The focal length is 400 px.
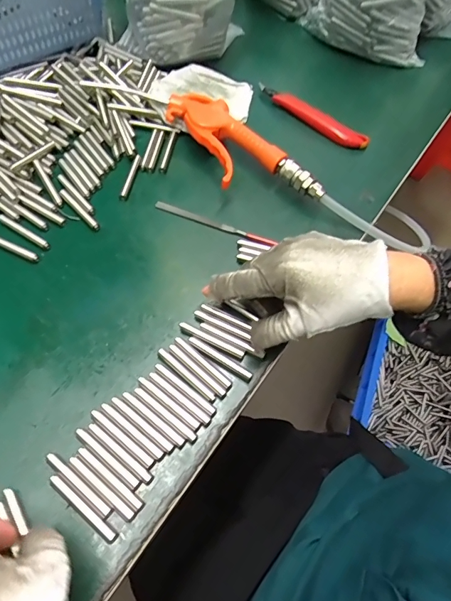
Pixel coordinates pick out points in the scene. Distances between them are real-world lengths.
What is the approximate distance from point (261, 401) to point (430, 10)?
0.772 meters

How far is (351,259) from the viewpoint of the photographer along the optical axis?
10.77 inches

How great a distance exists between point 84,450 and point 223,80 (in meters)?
0.442

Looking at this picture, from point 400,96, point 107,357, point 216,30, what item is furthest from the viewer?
point 400,96

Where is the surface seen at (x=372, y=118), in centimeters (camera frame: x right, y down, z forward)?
(19.6, -24.4, 53.1)

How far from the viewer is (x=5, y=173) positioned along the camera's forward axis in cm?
39.3

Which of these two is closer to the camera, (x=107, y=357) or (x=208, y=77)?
(x=107, y=357)

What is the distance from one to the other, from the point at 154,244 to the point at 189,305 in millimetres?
75

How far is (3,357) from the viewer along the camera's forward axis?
1.025ft

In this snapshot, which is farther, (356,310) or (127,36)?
(127,36)

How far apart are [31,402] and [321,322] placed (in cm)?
22.2

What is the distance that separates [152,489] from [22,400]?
0.119 meters

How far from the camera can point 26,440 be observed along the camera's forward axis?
285 millimetres

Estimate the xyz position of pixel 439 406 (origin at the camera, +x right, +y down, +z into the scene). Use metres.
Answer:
(0.513, 0.255, 0.953)

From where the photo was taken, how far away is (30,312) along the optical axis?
0.334 meters

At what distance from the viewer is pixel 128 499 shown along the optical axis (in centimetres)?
26.6

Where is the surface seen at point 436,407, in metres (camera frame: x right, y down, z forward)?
(0.507, 0.257, 0.955)

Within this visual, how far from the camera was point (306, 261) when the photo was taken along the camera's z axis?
0.912ft

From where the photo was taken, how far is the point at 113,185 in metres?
0.404

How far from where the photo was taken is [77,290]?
1.132ft

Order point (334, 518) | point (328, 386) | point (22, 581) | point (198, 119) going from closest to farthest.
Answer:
point (22, 581)
point (334, 518)
point (198, 119)
point (328, 386)

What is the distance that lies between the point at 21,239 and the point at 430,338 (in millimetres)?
354
